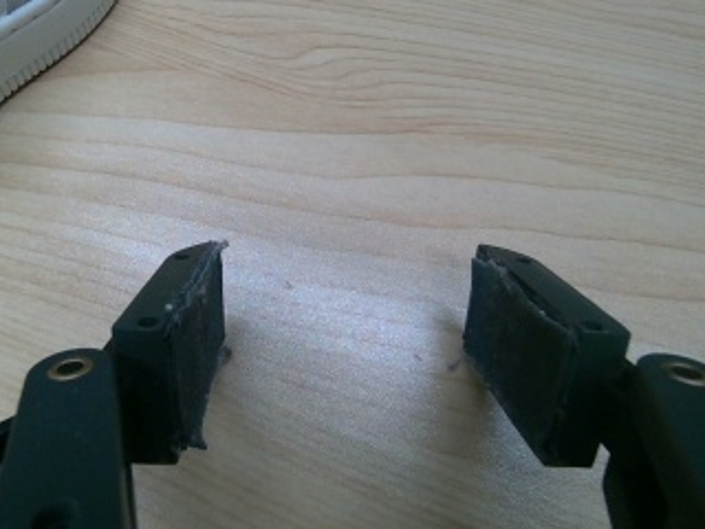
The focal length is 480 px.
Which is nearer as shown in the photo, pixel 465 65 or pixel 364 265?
pixel 364 265

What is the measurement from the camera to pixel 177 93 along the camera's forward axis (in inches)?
5.57

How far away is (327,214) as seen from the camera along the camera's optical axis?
12.4 centimetres

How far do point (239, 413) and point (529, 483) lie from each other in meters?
0.060

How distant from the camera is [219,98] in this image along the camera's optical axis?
5.59 inches

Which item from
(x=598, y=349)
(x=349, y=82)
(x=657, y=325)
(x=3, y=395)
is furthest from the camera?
(x=349, y=82)

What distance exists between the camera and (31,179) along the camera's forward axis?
0.400 feet

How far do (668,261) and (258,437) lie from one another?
0.108m

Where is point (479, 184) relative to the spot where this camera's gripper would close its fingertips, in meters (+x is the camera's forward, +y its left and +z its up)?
(0.021, -0.036, 0.028)

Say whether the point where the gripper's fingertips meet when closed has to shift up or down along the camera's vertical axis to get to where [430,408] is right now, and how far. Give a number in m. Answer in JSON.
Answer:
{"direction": "down", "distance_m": 0.024}

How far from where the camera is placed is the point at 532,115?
0.485 ft

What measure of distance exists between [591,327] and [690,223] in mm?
88

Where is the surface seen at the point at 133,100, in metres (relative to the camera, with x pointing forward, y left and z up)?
(0.139, 0.066, 0.050)

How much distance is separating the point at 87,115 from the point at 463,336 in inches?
4.79

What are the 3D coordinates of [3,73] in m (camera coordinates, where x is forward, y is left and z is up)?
(0.128, 0.101, 0.055)

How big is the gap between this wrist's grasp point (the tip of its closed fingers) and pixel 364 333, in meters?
0.011

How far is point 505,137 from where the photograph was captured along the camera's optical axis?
0.143 m

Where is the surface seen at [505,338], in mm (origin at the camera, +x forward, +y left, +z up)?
(82, -25, -12)

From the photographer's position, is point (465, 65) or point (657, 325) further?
point (465, 65)

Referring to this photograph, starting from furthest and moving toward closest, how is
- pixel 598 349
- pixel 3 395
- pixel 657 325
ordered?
1. pixel 657 325
2. pixel 3 395
3. pixel 598 349

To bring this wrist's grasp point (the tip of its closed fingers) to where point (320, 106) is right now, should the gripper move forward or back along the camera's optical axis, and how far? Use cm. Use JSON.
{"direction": "forward", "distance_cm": 3.0}

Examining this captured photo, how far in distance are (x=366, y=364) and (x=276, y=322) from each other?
2.2cm

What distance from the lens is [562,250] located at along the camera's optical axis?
0.125 m

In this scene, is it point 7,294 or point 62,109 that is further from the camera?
point 62,109

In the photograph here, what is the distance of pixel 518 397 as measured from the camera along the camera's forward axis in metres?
0.079

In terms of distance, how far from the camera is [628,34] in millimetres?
172
